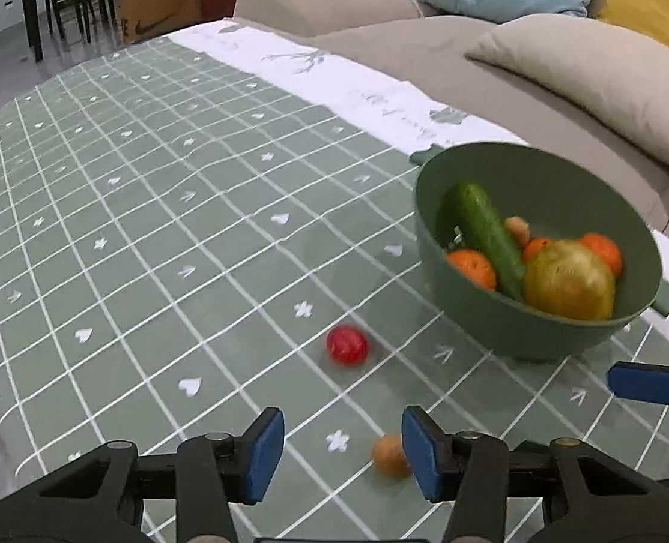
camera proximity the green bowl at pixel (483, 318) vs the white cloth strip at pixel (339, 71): the green bowl
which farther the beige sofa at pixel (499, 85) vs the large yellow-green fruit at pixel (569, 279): the beige sofa
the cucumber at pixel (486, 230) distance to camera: 13.0 inches
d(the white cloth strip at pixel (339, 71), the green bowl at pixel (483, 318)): 20.4 inches
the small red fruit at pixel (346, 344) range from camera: 11.4 inches
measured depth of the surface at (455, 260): 11.9 inches
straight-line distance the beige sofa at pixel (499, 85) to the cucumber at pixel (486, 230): 16.9 inches
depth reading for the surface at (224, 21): 35.3 inches
